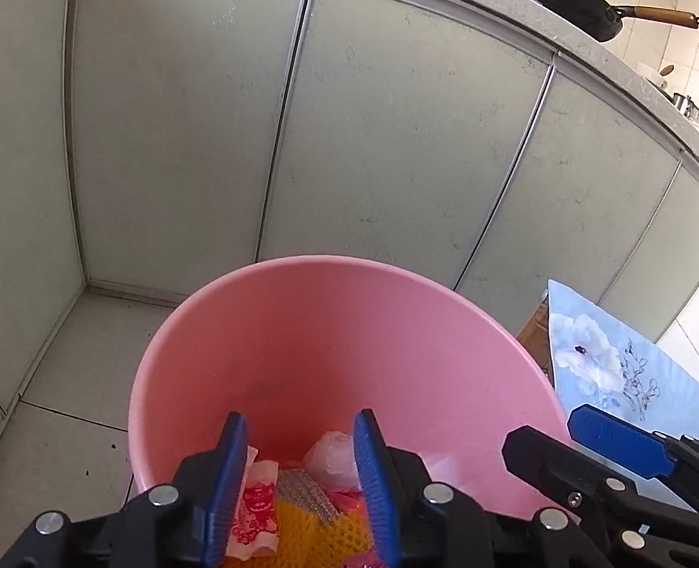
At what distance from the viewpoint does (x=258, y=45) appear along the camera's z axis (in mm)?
486

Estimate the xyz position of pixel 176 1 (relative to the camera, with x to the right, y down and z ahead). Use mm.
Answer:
(-234, -429, 423)

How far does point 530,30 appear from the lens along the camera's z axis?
467mm

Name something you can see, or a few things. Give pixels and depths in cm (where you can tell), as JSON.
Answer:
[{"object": "pink bucket", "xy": [338, 339], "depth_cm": 27.7}, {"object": "light blue floral cloth", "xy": [610, 364], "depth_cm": 25.6}, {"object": "clear plastic wad", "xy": [332, 457]}]

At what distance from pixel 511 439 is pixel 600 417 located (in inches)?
2.48

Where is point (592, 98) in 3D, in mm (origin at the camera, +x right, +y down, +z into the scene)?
(433, -332, 532)

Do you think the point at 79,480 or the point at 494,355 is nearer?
the point at 494,355

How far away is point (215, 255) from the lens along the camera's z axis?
2.320 ft

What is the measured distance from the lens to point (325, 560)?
0.692 ft

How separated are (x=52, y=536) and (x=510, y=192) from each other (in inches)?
28.73

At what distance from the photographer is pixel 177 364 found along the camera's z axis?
0.172 meters

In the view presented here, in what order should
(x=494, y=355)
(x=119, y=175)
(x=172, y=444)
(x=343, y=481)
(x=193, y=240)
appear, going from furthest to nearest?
(x=193, y=240) → (x=119, y=175) → (x=343, y=481) → (x=494, y=355) → (x=172, y=444)

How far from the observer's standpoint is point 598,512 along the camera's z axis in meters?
0.083

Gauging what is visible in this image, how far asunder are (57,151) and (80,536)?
2.246ft

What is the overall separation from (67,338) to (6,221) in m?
0.324

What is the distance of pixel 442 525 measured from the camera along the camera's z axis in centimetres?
6.8

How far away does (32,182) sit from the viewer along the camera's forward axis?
0.451 meters

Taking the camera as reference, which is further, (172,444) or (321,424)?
(321,424)
